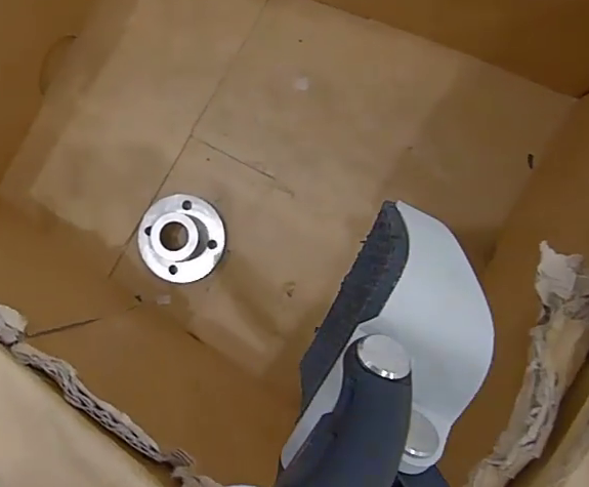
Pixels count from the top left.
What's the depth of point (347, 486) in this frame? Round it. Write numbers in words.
eight centimetres
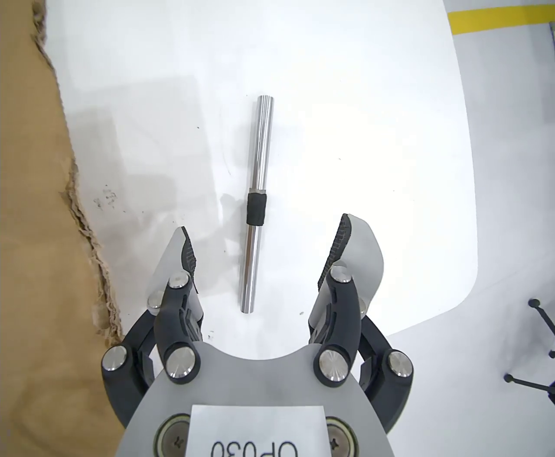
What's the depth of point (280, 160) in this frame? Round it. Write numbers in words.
twenty-two centimetres
